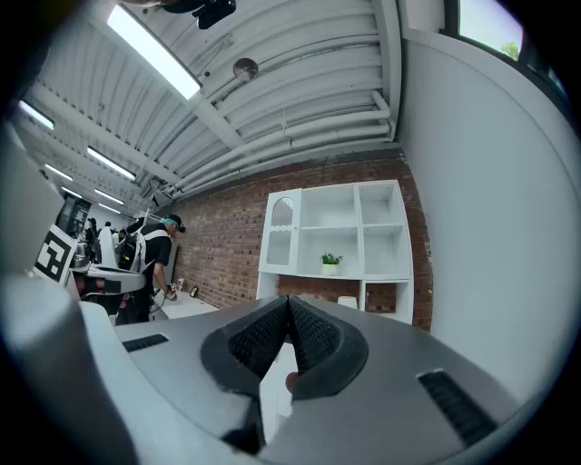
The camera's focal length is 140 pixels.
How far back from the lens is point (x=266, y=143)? 1.31 metres
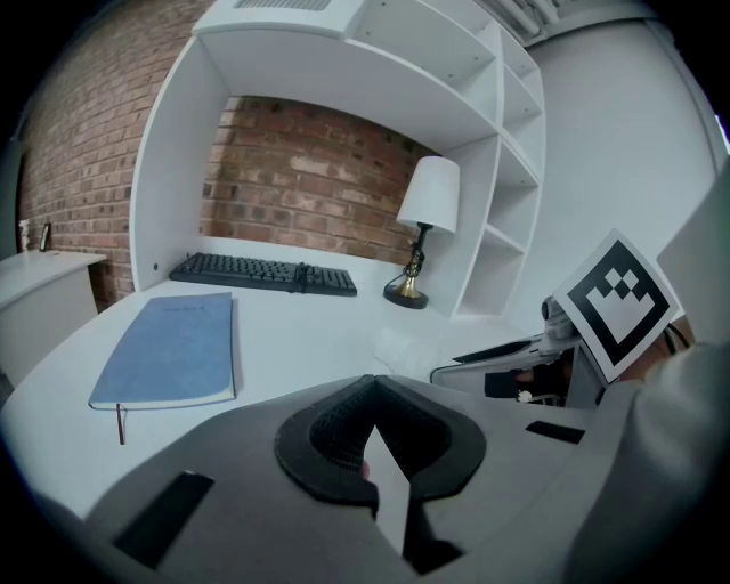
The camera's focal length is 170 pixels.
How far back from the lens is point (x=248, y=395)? 0.12 metres
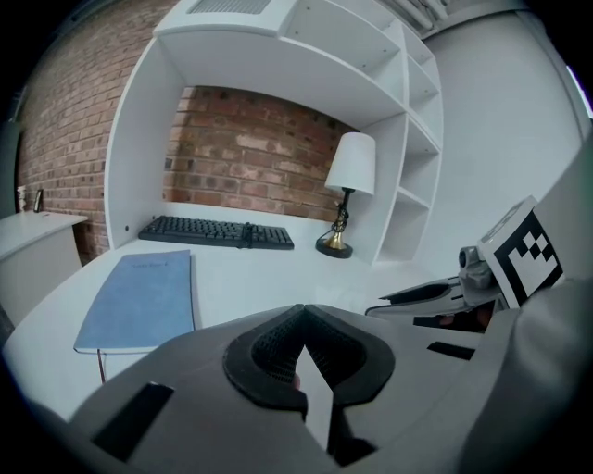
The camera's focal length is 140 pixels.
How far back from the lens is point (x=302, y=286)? 0.25 metres
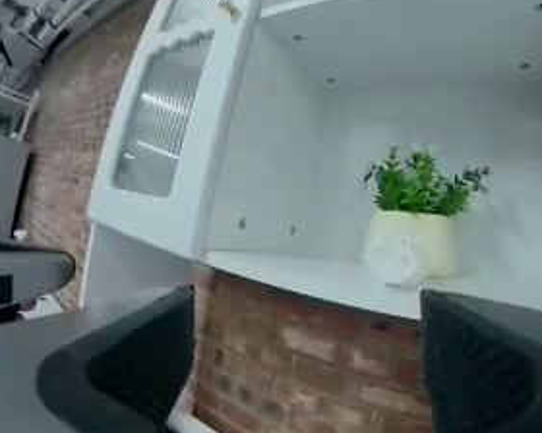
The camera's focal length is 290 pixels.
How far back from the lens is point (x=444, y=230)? 0.32 metres
